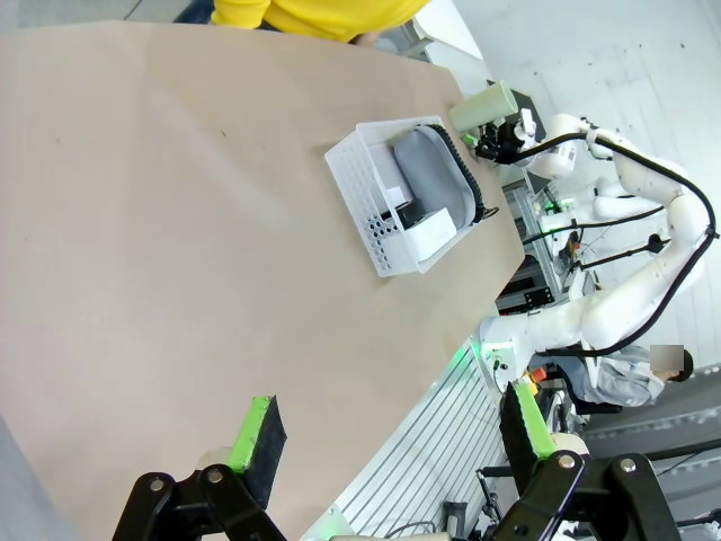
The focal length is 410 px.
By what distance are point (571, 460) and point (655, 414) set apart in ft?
12.435

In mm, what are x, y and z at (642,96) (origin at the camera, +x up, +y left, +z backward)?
(1347, -2110, -2328)

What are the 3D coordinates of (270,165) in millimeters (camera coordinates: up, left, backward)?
(135, 108, -476)

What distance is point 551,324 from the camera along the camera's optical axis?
95.5cm

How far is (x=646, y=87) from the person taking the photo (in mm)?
2281

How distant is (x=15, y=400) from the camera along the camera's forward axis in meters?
0.217

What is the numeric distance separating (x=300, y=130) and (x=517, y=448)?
50.7cm

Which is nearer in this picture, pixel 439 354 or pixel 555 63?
pixel 439 354

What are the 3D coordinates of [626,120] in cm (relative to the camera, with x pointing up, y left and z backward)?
(118.5, -201.6, -247.5)

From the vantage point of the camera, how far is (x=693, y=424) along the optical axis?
7.741 ft

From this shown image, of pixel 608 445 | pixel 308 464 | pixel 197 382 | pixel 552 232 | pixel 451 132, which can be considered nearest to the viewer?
pixel 197 382

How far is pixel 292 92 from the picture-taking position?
21.10 inches

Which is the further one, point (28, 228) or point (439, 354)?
point (439, 354)

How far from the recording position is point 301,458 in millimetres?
407

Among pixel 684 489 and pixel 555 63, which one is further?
pixel 555 63

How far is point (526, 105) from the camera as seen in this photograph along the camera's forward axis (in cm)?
218.2

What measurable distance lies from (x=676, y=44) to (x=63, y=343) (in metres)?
3.548

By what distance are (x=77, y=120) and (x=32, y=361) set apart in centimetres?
22.0

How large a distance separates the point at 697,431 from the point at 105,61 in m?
3.830

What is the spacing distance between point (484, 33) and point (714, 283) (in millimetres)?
2803

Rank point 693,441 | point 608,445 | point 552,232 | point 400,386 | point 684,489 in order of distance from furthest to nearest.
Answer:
point 608,445
point 693,441
point 684,489
point 552,232
point 400,386

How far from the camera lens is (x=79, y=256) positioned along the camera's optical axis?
0.939ft

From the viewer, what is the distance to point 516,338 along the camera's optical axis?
1.007 metres
